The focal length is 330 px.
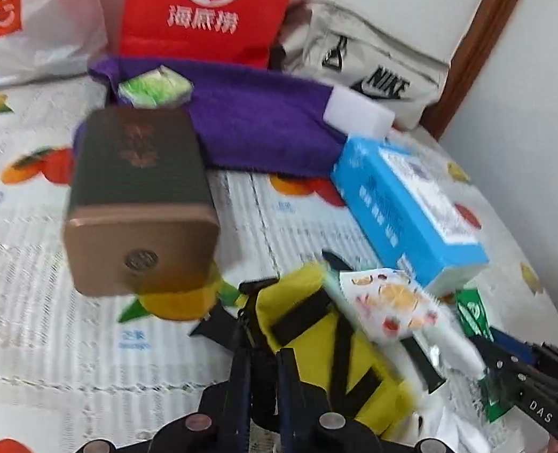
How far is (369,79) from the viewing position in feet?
1.641

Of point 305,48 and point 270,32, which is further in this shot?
point 305,48

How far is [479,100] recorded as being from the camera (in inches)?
25.87

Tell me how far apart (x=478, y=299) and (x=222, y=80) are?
403 mm

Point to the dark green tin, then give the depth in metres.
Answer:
(142, 203), 0.148 metres

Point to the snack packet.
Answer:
[395, 307]

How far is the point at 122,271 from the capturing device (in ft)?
0.527

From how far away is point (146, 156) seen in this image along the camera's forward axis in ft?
0.570

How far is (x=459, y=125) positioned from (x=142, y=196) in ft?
2.675

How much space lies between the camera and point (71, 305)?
0.515 feet

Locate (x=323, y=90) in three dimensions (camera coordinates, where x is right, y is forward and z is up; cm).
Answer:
(7.0, 47.8, 21.3)

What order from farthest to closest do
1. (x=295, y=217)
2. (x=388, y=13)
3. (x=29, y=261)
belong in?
1. (x=388, y=13)
2. (x=295, y=217)
3. (x=29, y=261)

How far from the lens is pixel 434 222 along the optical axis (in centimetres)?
24.5

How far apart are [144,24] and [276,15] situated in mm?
186

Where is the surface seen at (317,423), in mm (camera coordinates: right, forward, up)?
(10, 68, -46)

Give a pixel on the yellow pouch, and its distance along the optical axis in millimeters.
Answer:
[321,358], 141 millimeters

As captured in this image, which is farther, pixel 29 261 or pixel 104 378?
pixel 29 261

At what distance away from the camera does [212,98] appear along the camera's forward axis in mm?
389

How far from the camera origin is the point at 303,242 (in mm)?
262

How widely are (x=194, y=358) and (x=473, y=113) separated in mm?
820
